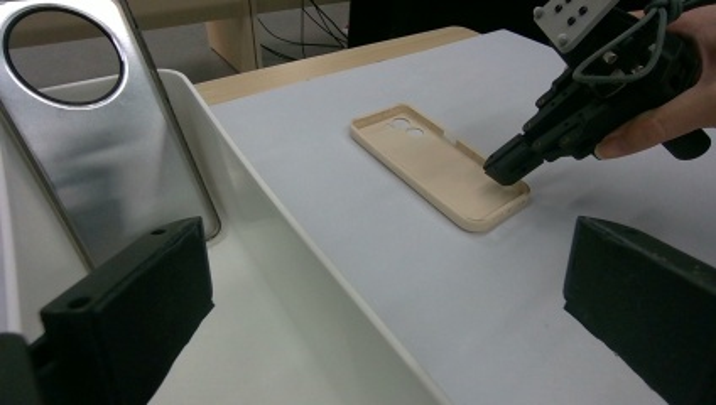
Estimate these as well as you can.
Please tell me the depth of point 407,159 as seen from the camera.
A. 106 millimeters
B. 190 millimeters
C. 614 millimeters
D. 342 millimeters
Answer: D
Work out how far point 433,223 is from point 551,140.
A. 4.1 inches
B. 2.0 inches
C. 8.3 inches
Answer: A
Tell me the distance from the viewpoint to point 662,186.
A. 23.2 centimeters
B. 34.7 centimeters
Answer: B
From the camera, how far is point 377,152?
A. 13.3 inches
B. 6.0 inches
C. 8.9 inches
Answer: A
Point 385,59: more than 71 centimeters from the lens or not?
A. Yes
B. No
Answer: B
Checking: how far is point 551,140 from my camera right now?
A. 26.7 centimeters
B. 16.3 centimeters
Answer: A
